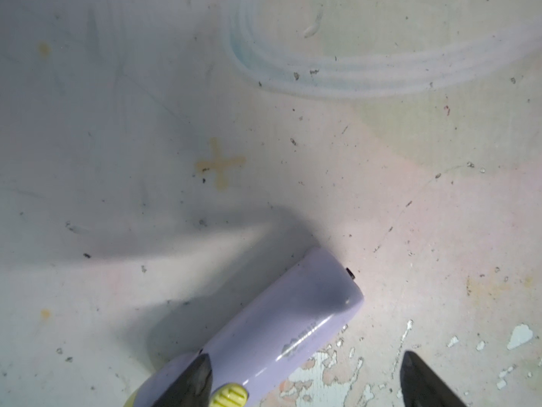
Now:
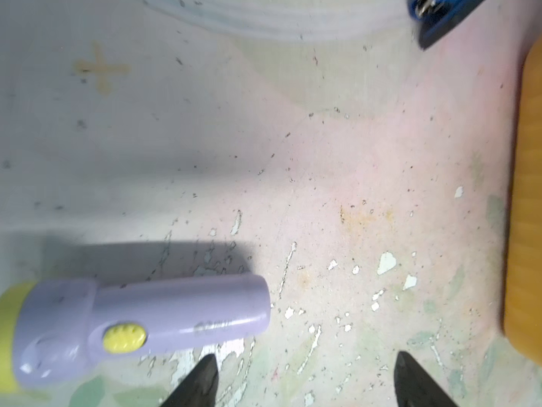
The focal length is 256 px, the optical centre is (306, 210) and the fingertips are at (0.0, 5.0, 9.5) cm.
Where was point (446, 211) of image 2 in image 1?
out of view
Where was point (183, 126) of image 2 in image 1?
[297, 211]
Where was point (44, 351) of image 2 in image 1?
out of view
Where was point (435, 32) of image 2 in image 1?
out of view
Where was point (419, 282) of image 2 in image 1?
out of view
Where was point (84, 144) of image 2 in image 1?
[204, 242]
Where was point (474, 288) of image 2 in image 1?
out of view
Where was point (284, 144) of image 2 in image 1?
[404, 214]
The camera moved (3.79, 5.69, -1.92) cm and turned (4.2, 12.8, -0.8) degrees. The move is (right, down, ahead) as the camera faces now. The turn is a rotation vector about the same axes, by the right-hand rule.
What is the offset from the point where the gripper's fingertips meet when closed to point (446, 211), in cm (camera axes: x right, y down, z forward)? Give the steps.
In image 1: out of view, so can't triangulate
Depth by eye ≈ 24.4 cm
Right of the camera = (x − centre x) × depth / focal length = (446 − 306) × 24.4 / 256 = 13.3 cm
Down from the camera = (y − centre y) × depth / focal length = (211 − 210) × 24.4 / 256 = 0.1 cm
From the fingertips = (right, down, depth) − fingertips = (13.3, 0.1, 24.4) − (0.0, 5.0, 9.5) = (13.3, -4.9, 14.9) cm
If I closed now, would that point be between the fingertips? no
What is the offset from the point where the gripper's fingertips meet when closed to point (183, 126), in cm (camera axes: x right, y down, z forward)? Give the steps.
In image 1: (297, 211)
Lens distortion: small
Corrected for the turn = (297, 211) rotated by (-4.2, -12.8, 0.8) degrees = (238, 230)
Parallax in y = 230 − 126 = 104 px
Pixels from centre = 230 − 210 = 20 px
Depth = (focal length × move down − pixels from centre × move ahead) / parallax = (256 × 5.69 − 20 × (-1.92)) / 104 = (1456.64 − (-38.4)) / 104 = 1495.04 / 104 = 14.4 cm
Right of the camera ≈ -6.9 cm
Down from the camera ≈ -4.4 cm
From the fingertips = (right, down, depth) − fingertips = (-6.9, -4.4, 14.4) − (0.0, 5.0, 9.5) = (-6.9, -9.4, 4.9) cm
If I closed now, would that point be between the fingertips? no
